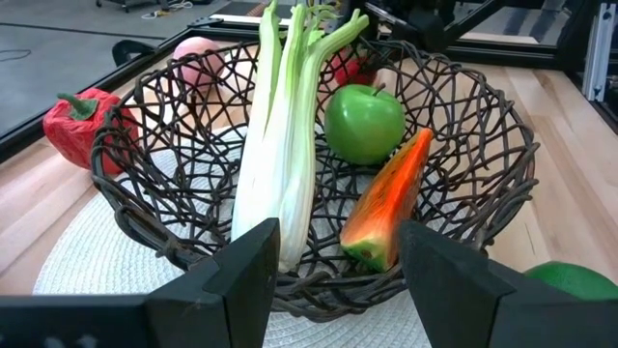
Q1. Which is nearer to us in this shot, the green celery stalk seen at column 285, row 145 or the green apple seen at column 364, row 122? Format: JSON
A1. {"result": "green celery stalk"}

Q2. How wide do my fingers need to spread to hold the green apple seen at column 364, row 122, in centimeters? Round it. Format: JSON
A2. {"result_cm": 8}

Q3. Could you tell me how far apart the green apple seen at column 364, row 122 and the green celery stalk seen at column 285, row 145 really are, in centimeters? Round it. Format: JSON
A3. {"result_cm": 10}

